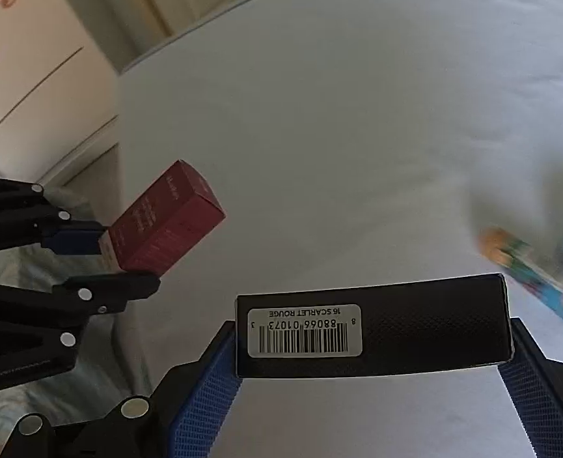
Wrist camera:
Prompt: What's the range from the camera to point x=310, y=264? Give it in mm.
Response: Approximately 231 millimeters.

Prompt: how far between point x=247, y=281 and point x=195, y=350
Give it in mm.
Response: Looks like 53 millimeters.

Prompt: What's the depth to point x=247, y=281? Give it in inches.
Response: Depth: 9.5 inches.

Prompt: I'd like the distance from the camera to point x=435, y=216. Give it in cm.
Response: Its depth is about 21.6 centimeters.

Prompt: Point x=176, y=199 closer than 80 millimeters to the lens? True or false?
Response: false

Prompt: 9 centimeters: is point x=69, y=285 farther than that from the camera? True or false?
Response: true

